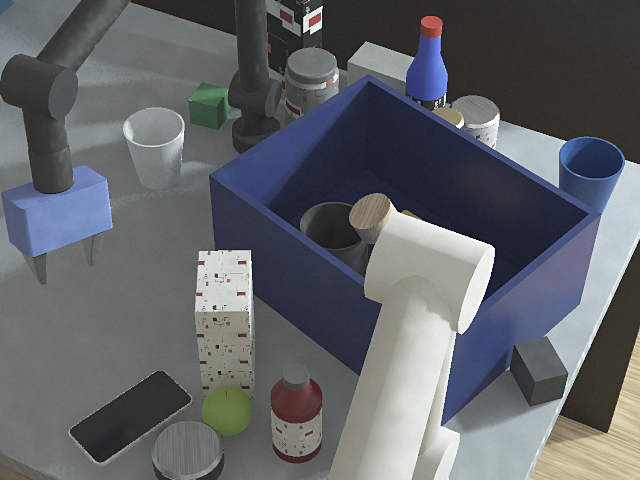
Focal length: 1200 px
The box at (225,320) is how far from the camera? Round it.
It's roughly 139 cm from the lens.
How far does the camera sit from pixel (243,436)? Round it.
About 147 cm from the camera.
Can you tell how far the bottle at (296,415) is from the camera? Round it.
137 cm, roughly.
